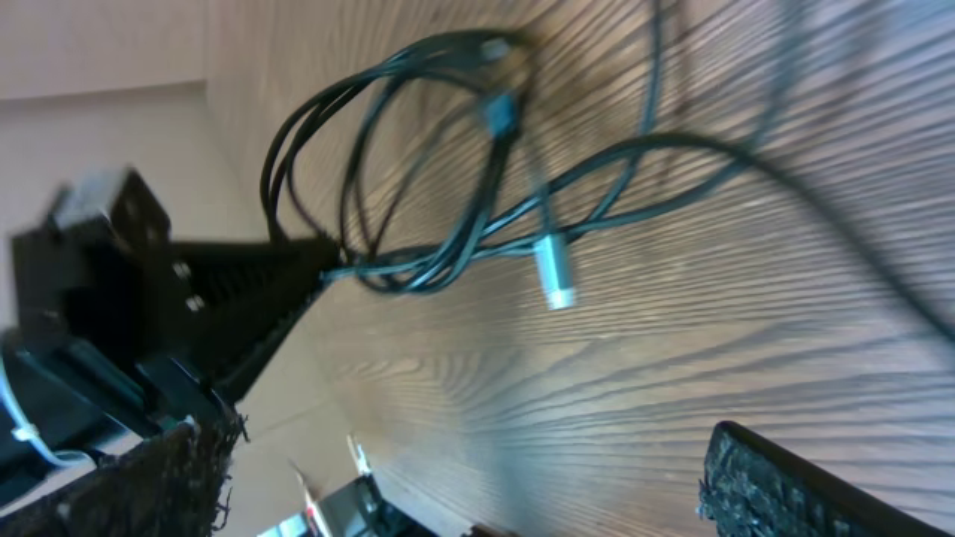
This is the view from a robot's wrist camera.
Operator: What is the lateral distance, with direction, from the gripper tips to the small plug at (552, 258)?
Robot: 42 millimetres right
Operator: What's the approach distance from the fingertips to the small plug at (552, 258)?
Robot: 170 millimetres
